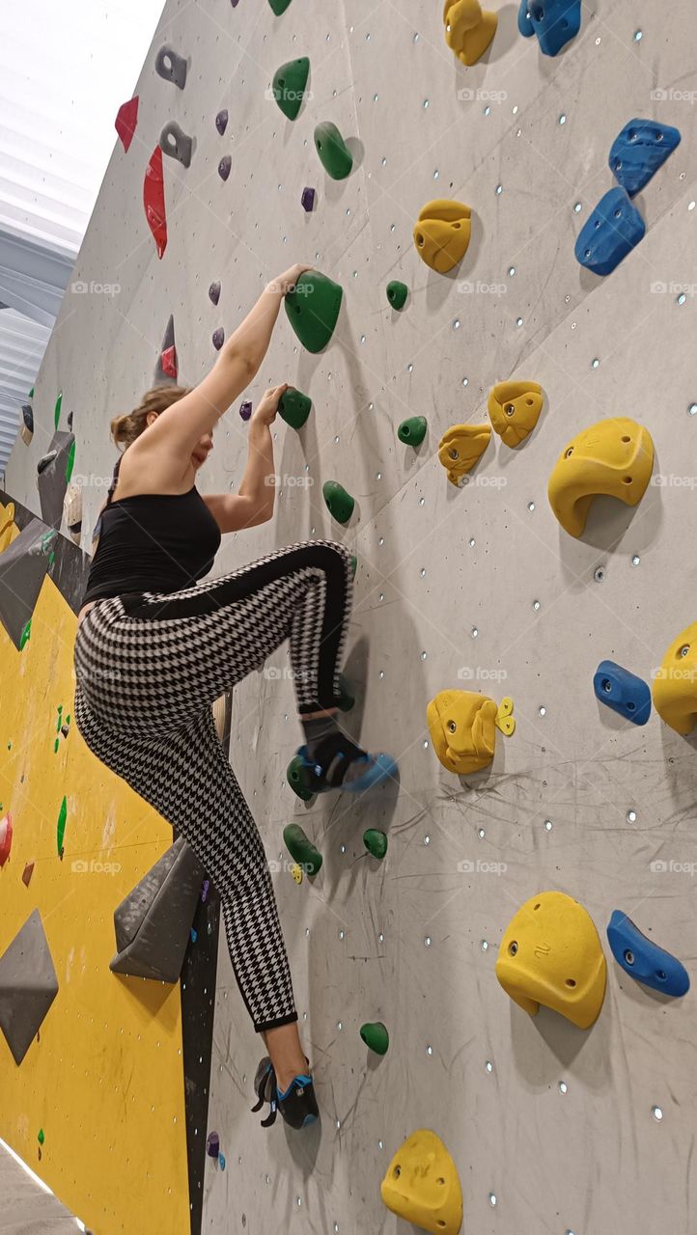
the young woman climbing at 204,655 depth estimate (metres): 2.82
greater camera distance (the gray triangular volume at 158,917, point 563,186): gray triangular volume at 158,917
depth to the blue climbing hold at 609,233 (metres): 2.51
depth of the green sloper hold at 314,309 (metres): 3.36
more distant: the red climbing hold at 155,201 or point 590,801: red climbing hold at 155,201
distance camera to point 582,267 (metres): 2.58
